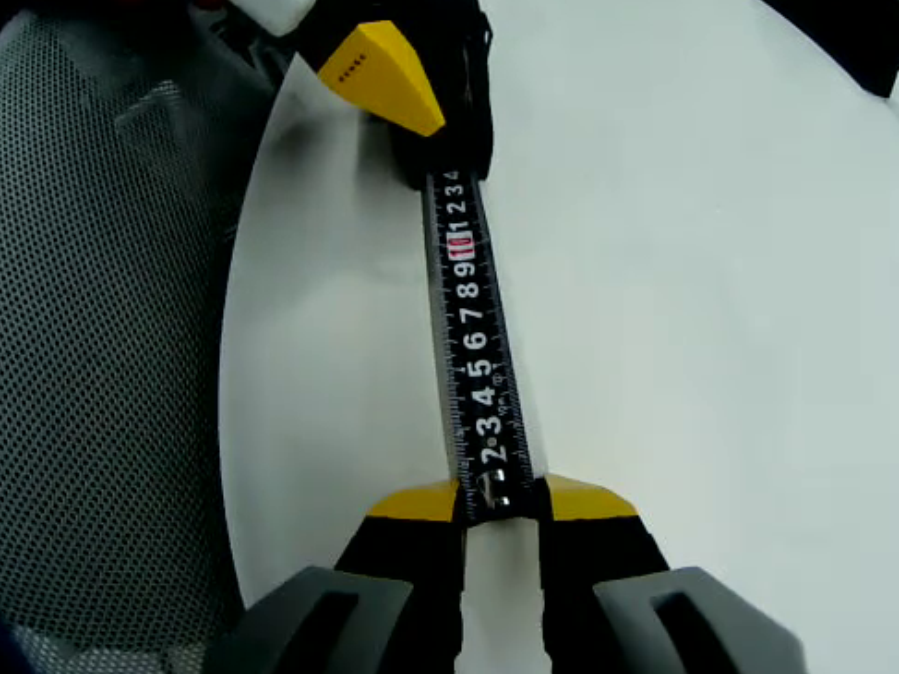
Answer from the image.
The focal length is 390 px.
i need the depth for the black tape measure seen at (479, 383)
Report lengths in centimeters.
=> 12.9
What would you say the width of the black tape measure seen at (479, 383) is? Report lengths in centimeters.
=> 2.4
